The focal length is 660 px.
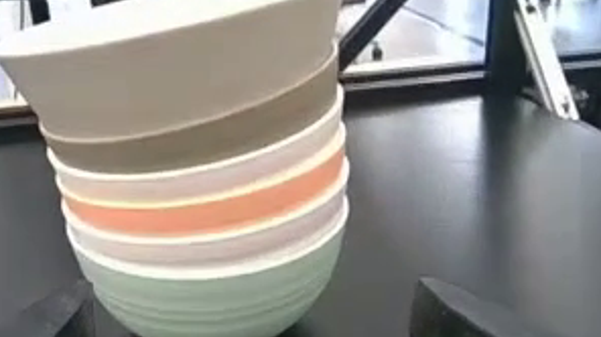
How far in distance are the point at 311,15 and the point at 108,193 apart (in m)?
0.112

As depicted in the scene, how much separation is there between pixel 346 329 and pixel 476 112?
1.305ft

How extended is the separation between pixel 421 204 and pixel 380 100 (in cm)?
26.4

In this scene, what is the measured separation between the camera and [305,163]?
29.2 cm

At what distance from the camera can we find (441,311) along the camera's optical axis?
97 mm

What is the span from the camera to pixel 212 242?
0.276 metres

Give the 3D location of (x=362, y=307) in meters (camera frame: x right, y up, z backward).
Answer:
(0.035, -0.082, -0.396)

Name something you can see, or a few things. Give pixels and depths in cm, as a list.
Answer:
- mint green bowl (204, 293): 28.1 cm
- cream bowl (167, 41): 23.6 cm

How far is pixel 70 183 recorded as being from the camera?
0.941ft

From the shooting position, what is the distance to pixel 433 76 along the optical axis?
2.605 feet

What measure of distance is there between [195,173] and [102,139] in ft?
0.134

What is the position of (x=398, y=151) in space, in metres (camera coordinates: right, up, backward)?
(0.087, 0.015, -0.622)

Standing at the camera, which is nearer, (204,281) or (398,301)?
(204,281)

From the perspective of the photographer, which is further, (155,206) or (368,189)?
(368,189)

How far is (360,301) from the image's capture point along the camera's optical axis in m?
0.401

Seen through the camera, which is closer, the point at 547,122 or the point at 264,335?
the point at 264,335

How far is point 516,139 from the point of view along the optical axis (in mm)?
640

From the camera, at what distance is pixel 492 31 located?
76.1 cm
